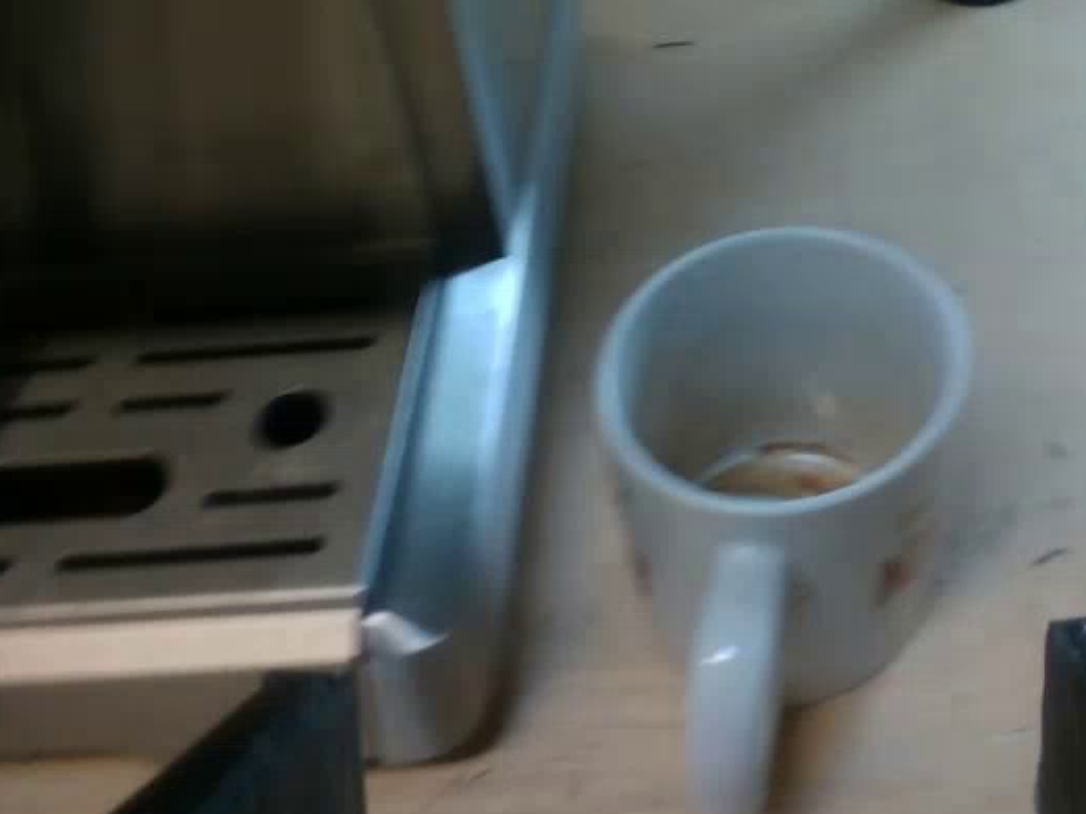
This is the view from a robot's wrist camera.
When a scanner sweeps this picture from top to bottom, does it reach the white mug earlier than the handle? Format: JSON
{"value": "yes"}

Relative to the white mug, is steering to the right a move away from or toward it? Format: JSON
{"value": "toward"}

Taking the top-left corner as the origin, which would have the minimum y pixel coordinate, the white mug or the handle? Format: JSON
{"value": "the white mug"}

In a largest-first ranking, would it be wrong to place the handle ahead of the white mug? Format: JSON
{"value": "yes"}

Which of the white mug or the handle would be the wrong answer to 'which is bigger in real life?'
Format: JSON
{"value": "the handle"}

